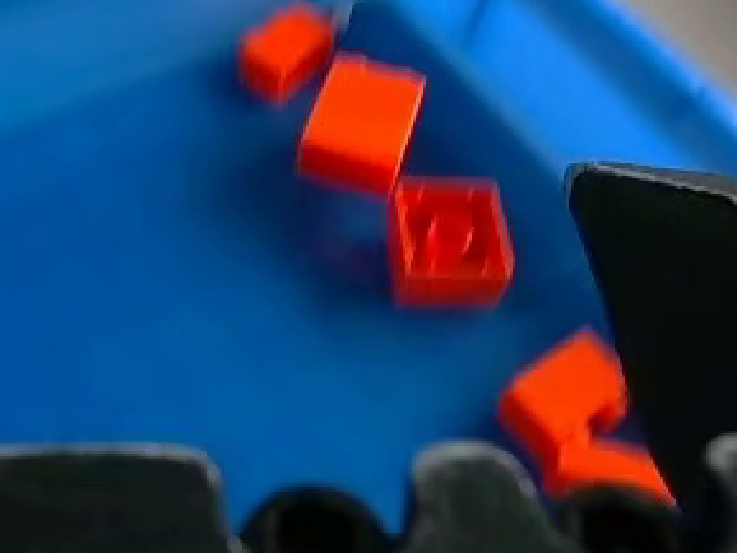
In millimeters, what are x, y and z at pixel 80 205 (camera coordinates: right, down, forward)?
(-87, -21, 297)

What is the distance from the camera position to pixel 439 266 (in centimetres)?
28.2

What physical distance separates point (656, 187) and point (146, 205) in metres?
0.230

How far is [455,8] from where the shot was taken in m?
0.335

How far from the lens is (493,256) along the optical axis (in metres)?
0.284

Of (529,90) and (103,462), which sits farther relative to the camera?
(529,90)

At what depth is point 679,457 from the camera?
0.089m

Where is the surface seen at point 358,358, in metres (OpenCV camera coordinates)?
(-0.004, 0.022, 0.285)

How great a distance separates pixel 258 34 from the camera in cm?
32.4

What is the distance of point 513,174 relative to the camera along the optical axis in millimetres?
327

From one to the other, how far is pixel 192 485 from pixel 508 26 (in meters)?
0.285

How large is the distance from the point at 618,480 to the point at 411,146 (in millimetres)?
122

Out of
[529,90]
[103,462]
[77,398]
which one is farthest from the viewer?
[529,90]

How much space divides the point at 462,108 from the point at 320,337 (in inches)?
3.83

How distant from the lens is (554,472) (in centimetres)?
25.4

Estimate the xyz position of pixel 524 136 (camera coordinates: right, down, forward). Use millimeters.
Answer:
(49, -45, 330)

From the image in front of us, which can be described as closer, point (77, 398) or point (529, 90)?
point (77, 398)

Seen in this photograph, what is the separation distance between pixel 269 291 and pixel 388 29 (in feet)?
0.362

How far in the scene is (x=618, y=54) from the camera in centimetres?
29.2

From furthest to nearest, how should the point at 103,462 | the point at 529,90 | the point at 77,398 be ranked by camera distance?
the point at 529,90 → the point at 77,398 → the point at 103,462

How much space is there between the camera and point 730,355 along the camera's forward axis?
0.269 feet

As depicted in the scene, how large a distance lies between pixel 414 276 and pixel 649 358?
0.183m
